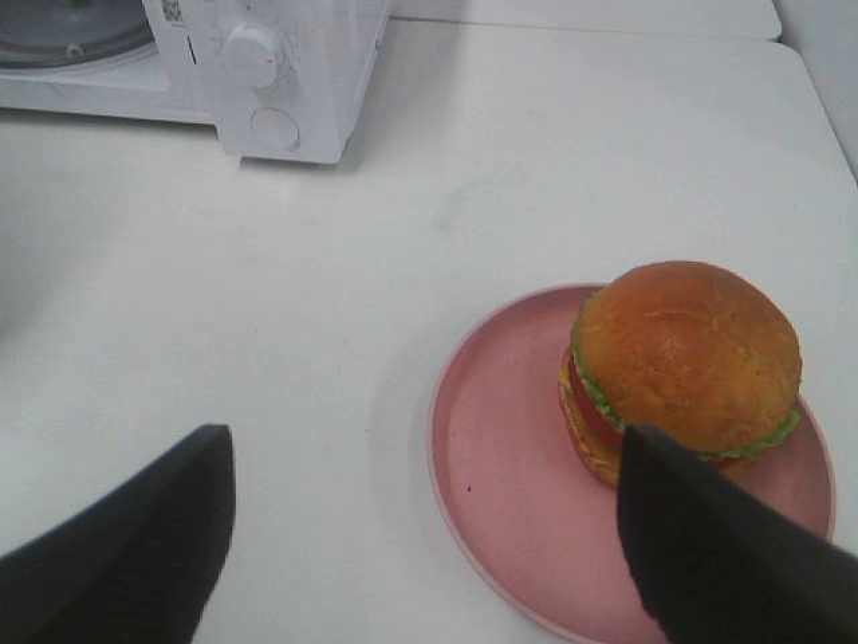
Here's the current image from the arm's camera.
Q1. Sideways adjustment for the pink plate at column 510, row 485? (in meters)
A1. 0.048 meters to the right

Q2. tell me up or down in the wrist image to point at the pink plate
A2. down

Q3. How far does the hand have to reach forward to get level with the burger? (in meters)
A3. 0.152 meters

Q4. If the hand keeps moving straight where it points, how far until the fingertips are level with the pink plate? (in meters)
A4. 0.204 meters

